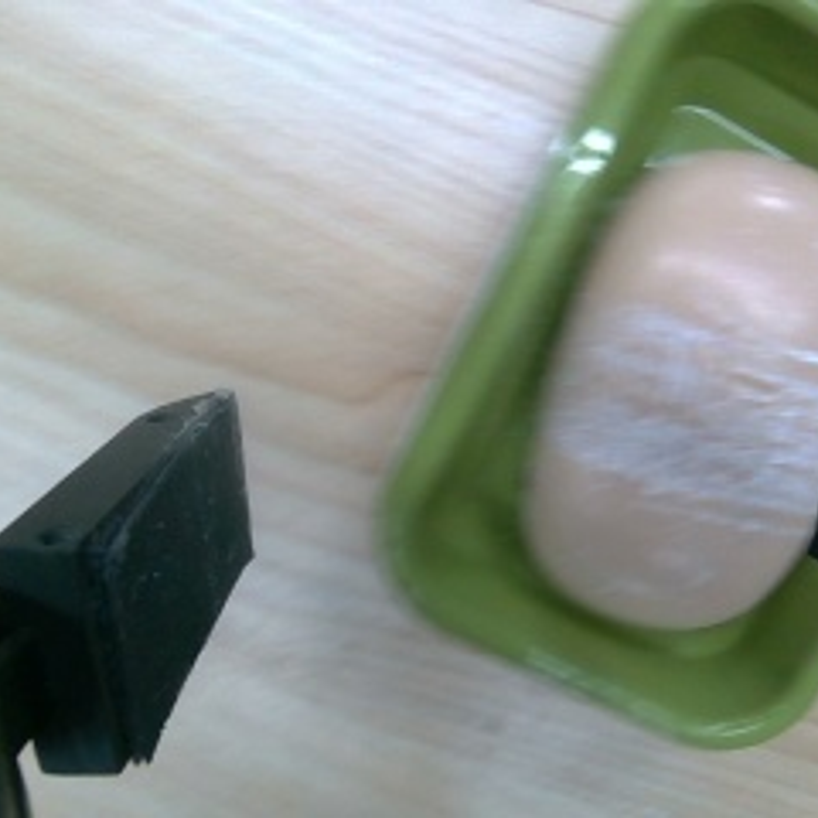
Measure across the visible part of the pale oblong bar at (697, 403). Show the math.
Physical size ~ 8.3 cm
Edges: (616, 618), (789, 163)
Size in pixels = sqrt((789 - 616)**2 + (618 - 163)**2) = 487 px
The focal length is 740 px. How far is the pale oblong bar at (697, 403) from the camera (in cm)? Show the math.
Distance from the camera = focal length * physical size / size in pixels = 740 * 8.3 / 487 = 12.6 cm
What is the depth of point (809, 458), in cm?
10.9
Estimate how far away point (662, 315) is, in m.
0.12
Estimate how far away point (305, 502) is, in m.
0.17
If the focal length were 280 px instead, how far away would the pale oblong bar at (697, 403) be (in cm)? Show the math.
Distance from the camera = focal length * physical size / size in pixels = 280 * 8.3 / 487 = 4.8 cm
